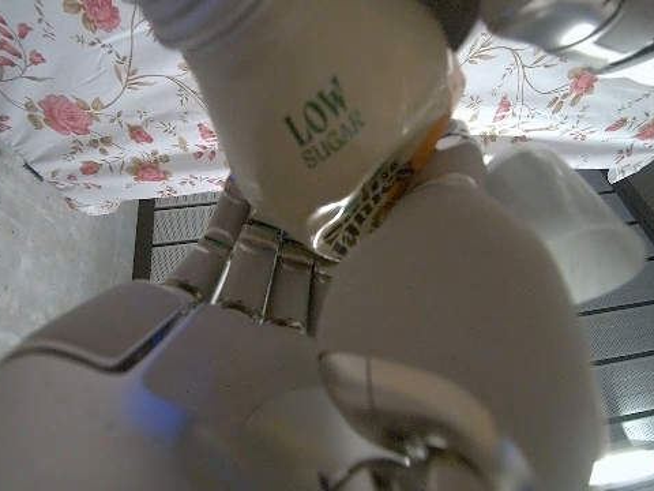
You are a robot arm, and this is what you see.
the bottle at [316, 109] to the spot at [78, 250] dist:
123 cm
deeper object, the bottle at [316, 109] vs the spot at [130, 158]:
the spot at [130, 158]
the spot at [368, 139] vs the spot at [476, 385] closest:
the spot at [476, 385]
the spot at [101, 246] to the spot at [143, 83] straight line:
88 cm
